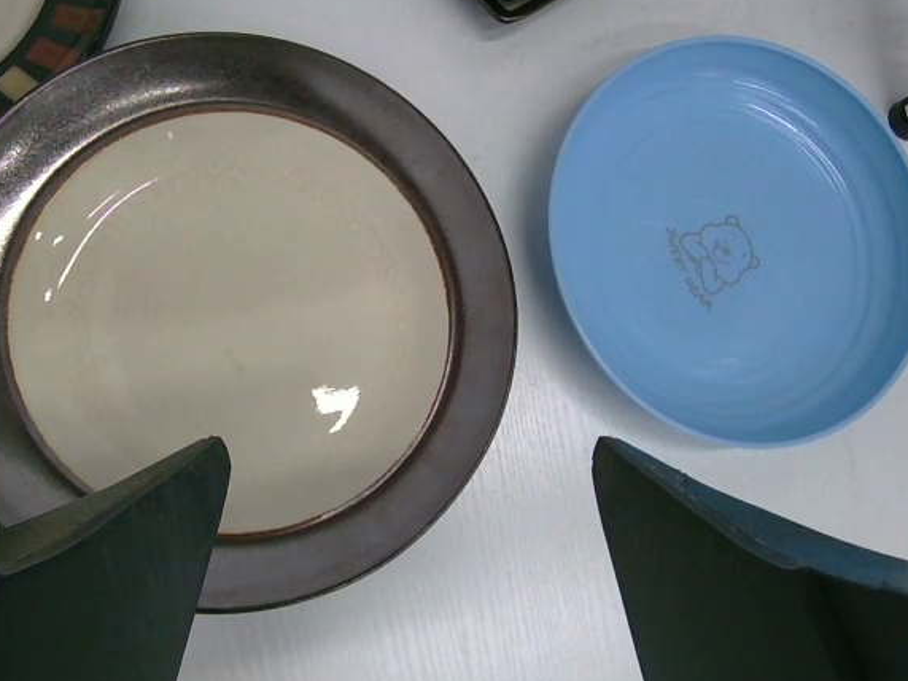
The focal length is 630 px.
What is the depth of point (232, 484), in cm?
24.8
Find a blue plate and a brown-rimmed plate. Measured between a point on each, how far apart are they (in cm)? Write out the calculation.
Blue plate: pixel (738, 244), depth ≈ 31.6 cm
Brown-rimmed plate: pixel (221, 291), depth ≈ 25.7 cm
Offset in the image plane ≈ 24.7 cm
Depth offset = 31.6 - 25.7 = 5.9 cm
Distance = sqrt(offset in the image plane^2 + depth offset^2) = sqrt(24.7^2 + 5.9^2) = 25.4 cm
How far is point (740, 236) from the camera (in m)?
0.316
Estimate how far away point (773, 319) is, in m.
0.315
